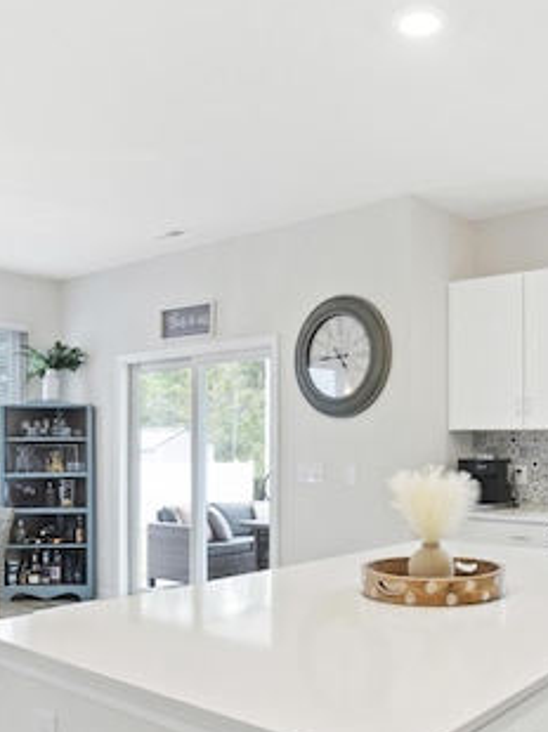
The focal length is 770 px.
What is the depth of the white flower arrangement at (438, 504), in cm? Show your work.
Edge pixels: (388, 488), (478, 488)
Physical size ≈ 22.7 cm
Apparent size = 478 - 388 = 90 px
Distance = focal length * physical size / apparent size = 770 * 22.7 / 90 = 194.2 cm
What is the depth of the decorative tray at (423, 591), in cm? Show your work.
Edge pixels: (361, 581), (503, 583)
Physical size ≈ 34.7 cm
Apparent size = sqrt((503 - 361)^2 + (583 - 581)^2) = 142 px
Distance = focal length * physical size / apparent size = 770 * 34.7 / 142 = 188.2 cm
